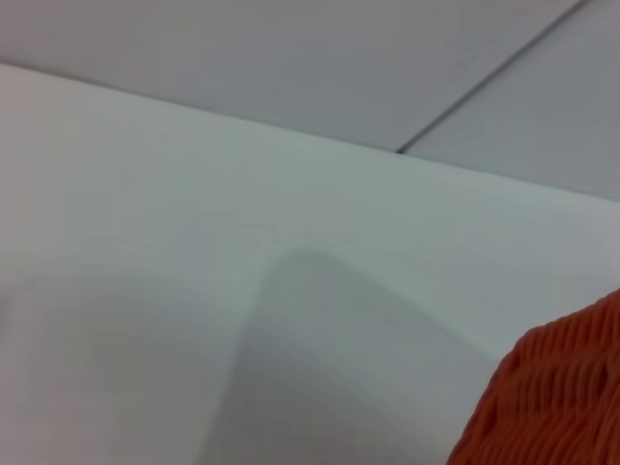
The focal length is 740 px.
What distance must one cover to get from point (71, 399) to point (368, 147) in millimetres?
214

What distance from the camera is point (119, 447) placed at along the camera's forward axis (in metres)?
0.234

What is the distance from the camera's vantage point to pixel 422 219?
0.388 m

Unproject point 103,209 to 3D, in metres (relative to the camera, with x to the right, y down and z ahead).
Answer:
(-0.077, -0.008, 0.275)

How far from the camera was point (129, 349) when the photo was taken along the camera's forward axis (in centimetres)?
25.3

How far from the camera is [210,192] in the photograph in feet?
1.020

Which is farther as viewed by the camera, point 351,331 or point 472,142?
point 472,142

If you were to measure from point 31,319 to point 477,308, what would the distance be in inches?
8.80

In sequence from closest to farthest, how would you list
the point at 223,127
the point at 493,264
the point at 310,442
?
1. the point at 310,442
2. the point at 223,127
3. the point at 493,264

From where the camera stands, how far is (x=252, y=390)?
0.275 metres

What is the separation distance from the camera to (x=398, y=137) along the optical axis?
38.9 centimetres

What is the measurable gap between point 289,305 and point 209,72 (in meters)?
0.102

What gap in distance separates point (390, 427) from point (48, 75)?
197mm

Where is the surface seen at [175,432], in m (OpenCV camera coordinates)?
(-0.045, 0.068, 0.248)

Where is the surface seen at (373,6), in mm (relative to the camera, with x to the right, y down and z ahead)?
(24, -87, 295)

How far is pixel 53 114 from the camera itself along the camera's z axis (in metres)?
0.283

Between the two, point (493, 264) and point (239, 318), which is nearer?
point (239, 318)

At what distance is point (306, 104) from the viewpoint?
0.344 m

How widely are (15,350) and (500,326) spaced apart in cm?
24.2

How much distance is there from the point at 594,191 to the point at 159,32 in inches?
13.04

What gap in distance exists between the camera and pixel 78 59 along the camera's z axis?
0.287 meters

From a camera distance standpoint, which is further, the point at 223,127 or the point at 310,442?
the point at 223,127

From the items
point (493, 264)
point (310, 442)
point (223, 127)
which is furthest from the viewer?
point (493, 264)
